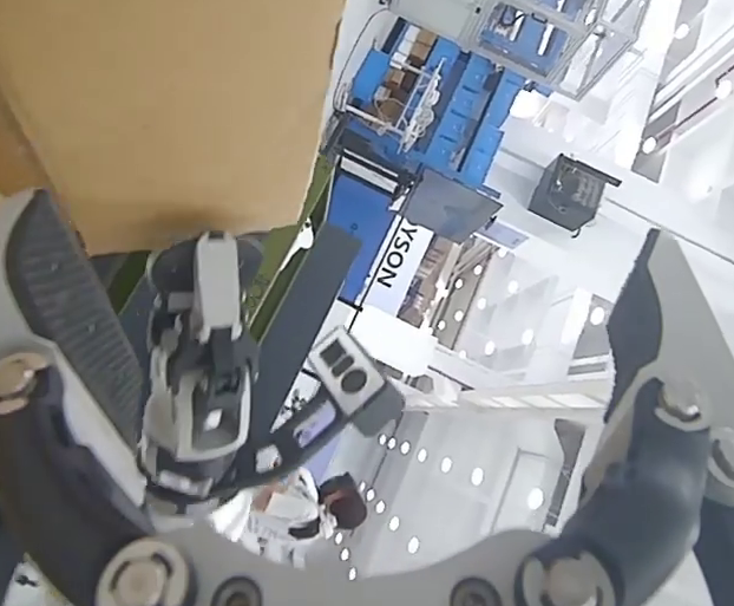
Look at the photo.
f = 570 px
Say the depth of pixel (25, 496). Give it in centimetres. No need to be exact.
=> 7
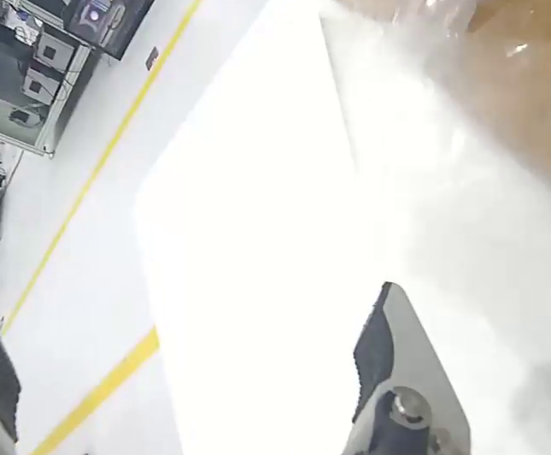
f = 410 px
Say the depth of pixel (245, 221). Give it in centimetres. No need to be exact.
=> 48
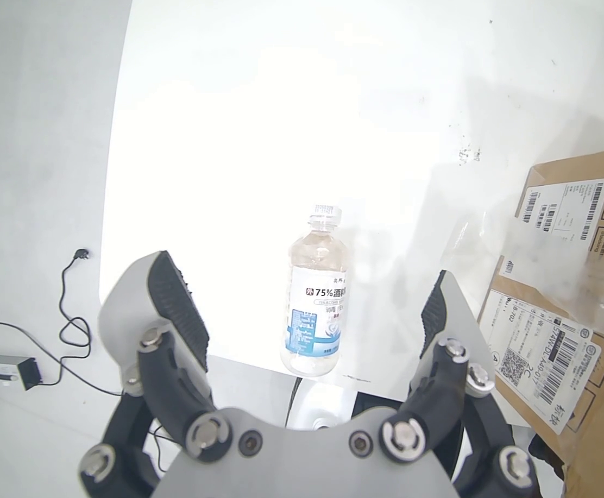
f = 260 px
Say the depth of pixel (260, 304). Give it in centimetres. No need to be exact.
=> 33
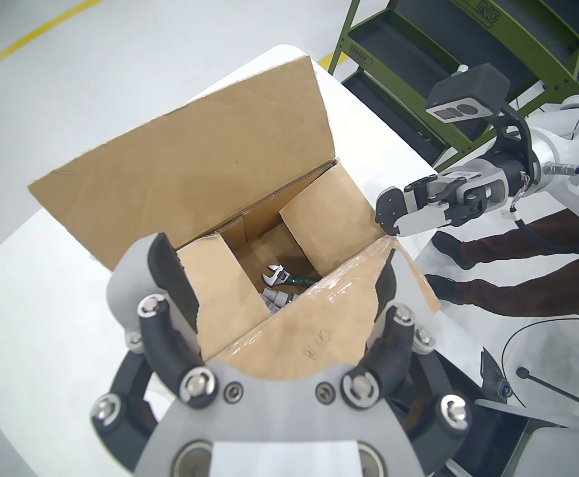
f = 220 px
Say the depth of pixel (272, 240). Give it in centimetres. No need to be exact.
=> 43
